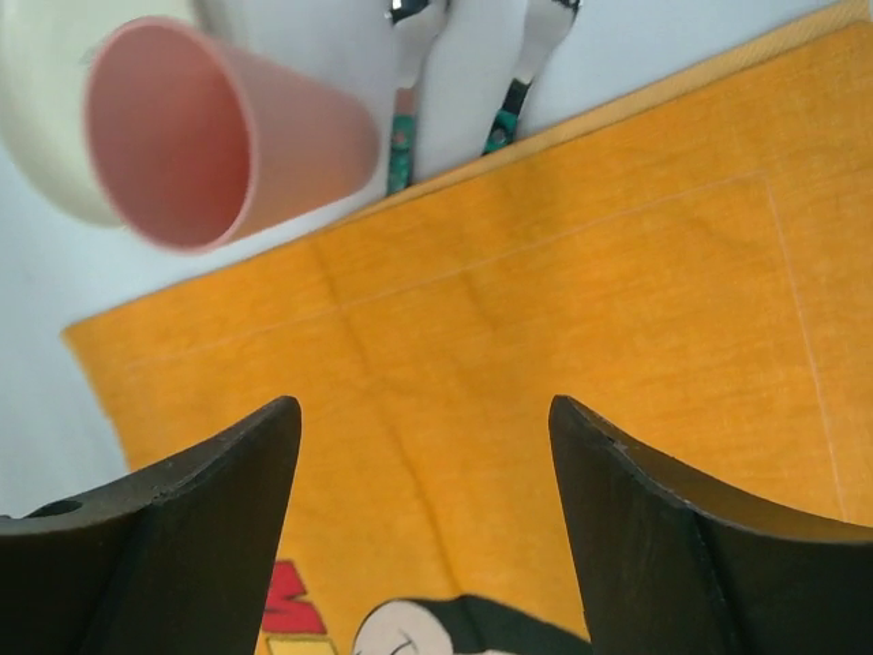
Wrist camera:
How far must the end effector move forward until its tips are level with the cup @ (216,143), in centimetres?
15.8
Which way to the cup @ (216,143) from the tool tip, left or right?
left
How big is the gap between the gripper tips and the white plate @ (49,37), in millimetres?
405
